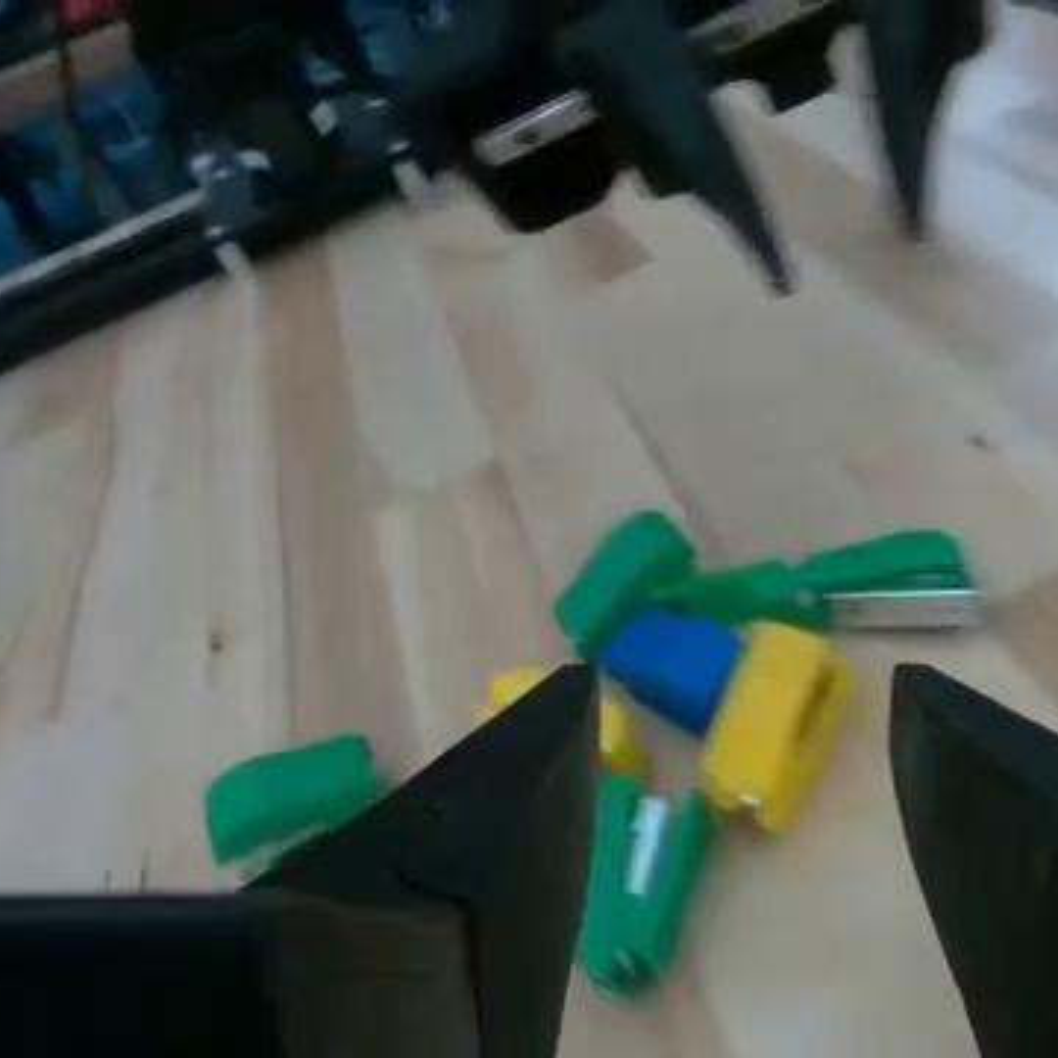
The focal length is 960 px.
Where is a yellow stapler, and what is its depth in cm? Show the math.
Location: (792, 689)
Edges: (743, 809), (811, 636)
Size in the image = sqrt((811 - 743)^2 + (809 - 636)^2) = 186 px
Real size ≈ 3.7 cm
Depth = focal length * real size / size in the image = 960 * 3.7 / 186 = 19.1 cm
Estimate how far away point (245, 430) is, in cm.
38.7
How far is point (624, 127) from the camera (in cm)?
23.4
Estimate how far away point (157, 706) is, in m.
0.280
